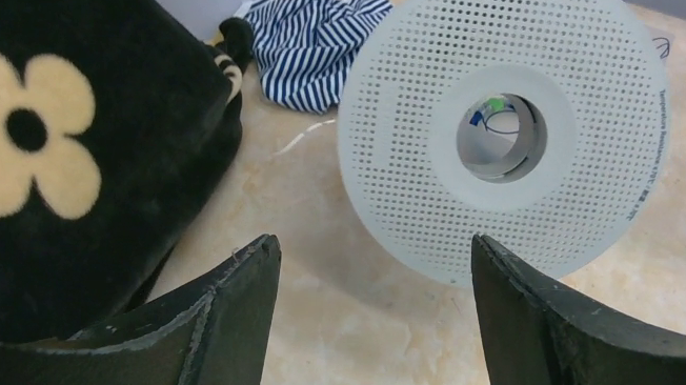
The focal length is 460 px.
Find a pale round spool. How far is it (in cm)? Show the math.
Position in the image: (513, 27)
Endpoints: (338, 135), (669, 108)
Apparent size = √((669 - 338)² + (135 - 108)²) = 332 px
Physical size ≈ 19.3 cm
Depth = focal length × physical size / apparent size = 460 × 19.3 / 332 = 26.7 cm
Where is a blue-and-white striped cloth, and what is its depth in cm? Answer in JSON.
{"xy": [313, 27], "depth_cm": 57.6}
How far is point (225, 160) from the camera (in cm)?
44.4
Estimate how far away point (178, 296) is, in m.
0.09
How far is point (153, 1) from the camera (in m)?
0.36
